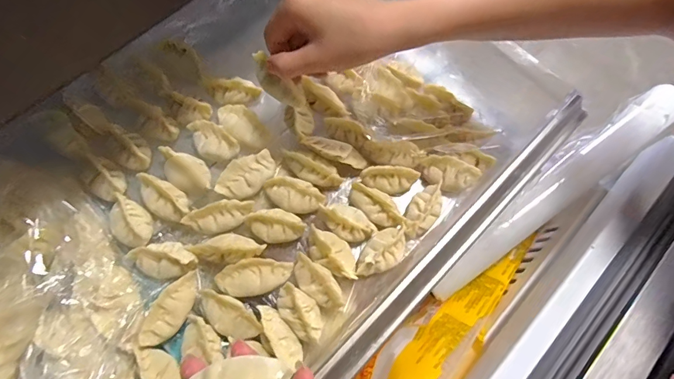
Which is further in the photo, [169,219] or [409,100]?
[409,100]

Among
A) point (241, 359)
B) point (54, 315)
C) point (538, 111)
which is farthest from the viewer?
point (538, 111)

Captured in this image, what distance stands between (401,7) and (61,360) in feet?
1.187

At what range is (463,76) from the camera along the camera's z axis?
39.4 cm

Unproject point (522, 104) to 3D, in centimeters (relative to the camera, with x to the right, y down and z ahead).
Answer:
(17.5, -8.0, 37.9)

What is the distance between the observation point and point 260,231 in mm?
363

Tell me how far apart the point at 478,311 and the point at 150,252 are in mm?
288

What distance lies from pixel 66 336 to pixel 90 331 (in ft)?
0.054

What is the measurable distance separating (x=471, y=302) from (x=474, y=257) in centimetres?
4.1

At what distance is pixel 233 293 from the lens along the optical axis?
34.6 centimetres

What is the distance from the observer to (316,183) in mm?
385

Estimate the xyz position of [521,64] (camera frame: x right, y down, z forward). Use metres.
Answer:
(0.166, -0.113, 0.361)

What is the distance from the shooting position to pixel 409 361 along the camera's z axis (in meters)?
0.311

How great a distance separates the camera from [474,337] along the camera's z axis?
13.33 inches

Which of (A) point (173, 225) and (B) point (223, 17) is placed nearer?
(A) point (173, 225)

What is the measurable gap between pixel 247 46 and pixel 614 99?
467mm

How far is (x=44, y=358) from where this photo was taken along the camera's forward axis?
30.3cm

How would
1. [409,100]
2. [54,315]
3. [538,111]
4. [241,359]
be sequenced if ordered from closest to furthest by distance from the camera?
[241,359], [54,315], [538,111], [409,100]

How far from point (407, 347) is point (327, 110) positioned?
23.7 cm

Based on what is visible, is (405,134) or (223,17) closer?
(405,134)

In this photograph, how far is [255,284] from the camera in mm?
344

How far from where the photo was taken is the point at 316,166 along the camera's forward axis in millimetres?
378

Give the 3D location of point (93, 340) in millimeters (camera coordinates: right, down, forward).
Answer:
(-192, 119, 316)
